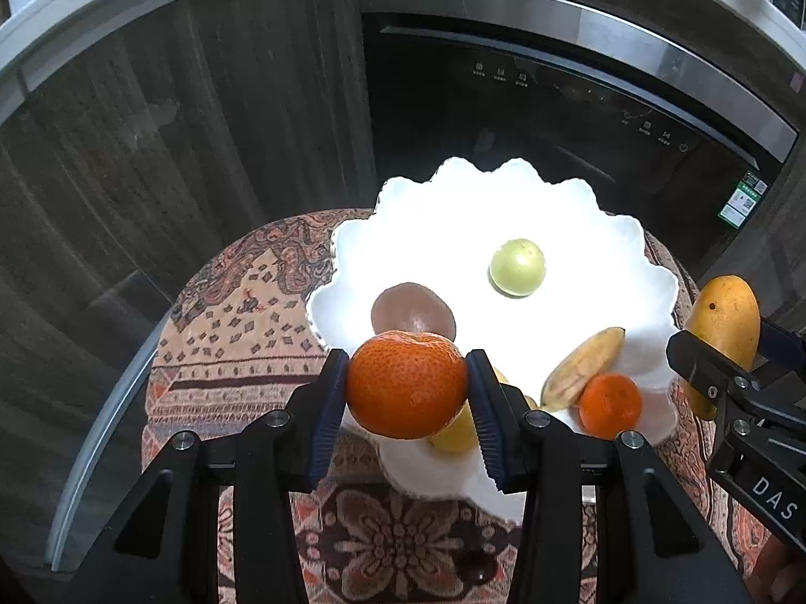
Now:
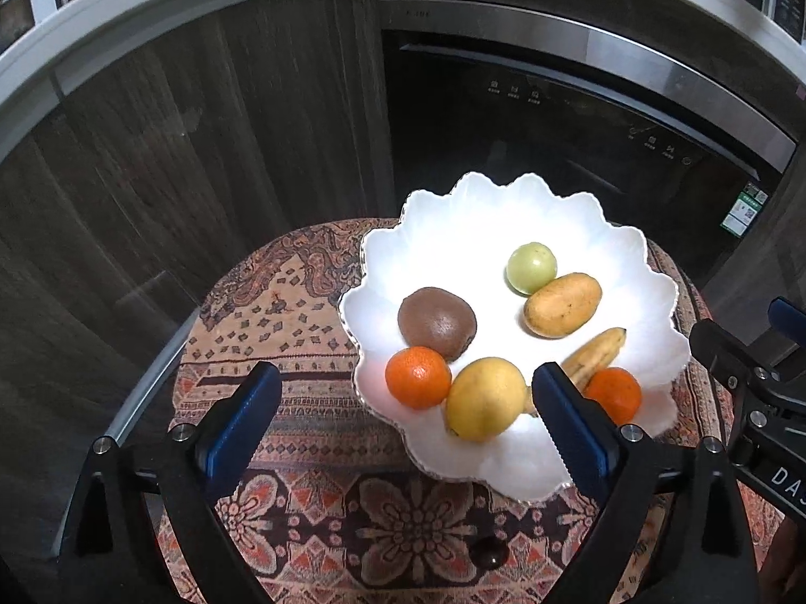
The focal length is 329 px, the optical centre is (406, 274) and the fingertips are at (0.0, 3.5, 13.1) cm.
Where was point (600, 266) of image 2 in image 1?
[595, 258]
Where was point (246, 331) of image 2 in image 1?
[217, 331]
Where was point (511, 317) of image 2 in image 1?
[496, 321]
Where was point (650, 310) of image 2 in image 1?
[649, 306]
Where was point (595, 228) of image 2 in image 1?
[589, 216]
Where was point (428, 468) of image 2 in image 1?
[402, 483]
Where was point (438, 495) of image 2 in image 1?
[420, 508]
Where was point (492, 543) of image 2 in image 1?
[479, 557]
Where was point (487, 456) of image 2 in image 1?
[471, 472]
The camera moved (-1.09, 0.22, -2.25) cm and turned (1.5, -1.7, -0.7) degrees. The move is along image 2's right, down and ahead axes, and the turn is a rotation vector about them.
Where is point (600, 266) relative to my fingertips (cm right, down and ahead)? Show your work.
Same point in image 1: (595, 258)
Lens distortion: too large to triangulate
Depth: about 28.2 cm
Right of the camera: about 19.0 cm
Down from the camera: about -0.8 cm
From the fingertips = (right, down, depth) - fingertips = (19.0, -0.8, 28.2) - (0.0, 3.5, 13.1) = (19.0, -4.3, 15.1) cm
If I closed now, would that point be between the fingertips? no
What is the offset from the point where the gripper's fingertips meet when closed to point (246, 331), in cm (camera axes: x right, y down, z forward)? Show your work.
Same point in image 1: (217, 331)
Lens distortion: too large to triangulate
Depth: about 29.1 cm
Right of the camera: about -15.7 cm
Down from the camera: about 5.5 cm
From the fingertips = (right, down, depth) - fingertips = (-15.7, 5.5, 29.1) - (0.0, 3.5, 13.1) = (-15.7, 2.0, 16.0) cm
If I closed now, would that point be between the fingertips? no
